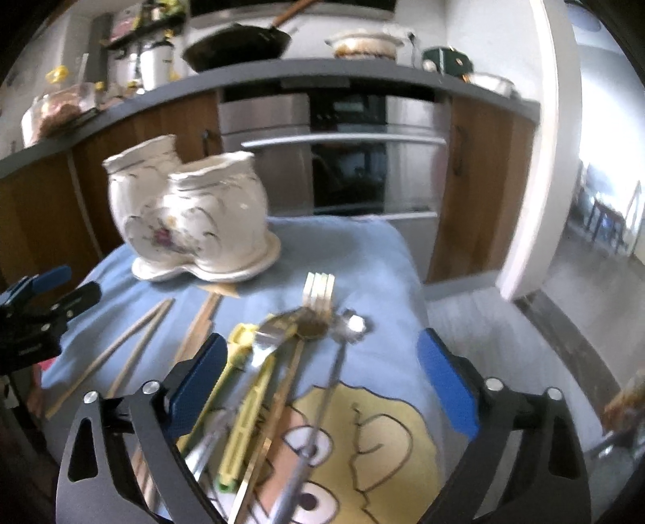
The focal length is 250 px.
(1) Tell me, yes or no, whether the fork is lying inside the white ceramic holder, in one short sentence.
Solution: No, the fork is lying on the cloth with the other utensils.
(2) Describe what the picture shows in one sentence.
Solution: A gripper with blue pads reaches toward a pile of utensils and a white ceramic double holder on a blue cloth with a cartoon print, with kitchen cabinets and an oven behind.
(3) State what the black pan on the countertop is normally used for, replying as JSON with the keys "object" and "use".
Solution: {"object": "black pan", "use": "cooking or frying food on a stove"}
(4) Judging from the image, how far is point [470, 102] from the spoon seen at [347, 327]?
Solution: About 734 millimetres
